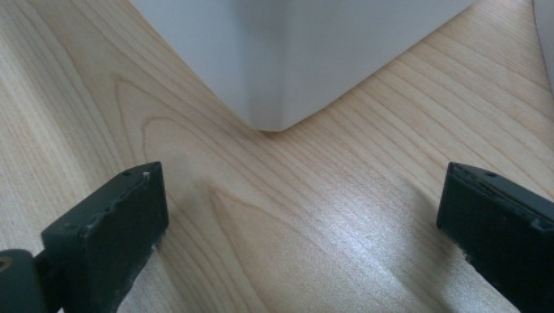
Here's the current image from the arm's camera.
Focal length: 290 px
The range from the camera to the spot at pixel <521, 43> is 13.5 centimeters.
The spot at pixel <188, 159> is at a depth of 10.9 centimeters.
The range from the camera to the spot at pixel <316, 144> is 11.1 centimeters.
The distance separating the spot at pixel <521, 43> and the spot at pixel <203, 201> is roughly 16.4 centimeters.
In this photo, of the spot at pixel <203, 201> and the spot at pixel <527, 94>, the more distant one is the spot at pixel <527, 94>.
